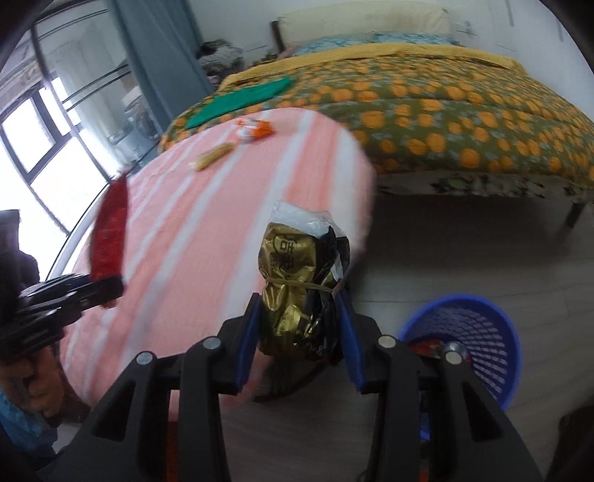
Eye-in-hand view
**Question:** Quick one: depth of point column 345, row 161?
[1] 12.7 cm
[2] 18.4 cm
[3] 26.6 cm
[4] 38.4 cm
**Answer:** [3]

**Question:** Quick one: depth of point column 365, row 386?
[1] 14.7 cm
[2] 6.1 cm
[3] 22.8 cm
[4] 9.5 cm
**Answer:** [2]

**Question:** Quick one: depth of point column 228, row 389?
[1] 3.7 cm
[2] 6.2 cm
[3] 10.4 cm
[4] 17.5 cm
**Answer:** [2]

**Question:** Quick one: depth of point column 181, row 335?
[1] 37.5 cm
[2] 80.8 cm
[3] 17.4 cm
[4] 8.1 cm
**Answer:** [3]

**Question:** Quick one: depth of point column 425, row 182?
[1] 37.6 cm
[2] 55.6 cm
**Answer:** [2]

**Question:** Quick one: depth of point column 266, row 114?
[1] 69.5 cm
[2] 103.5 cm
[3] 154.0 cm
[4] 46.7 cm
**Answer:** [4]

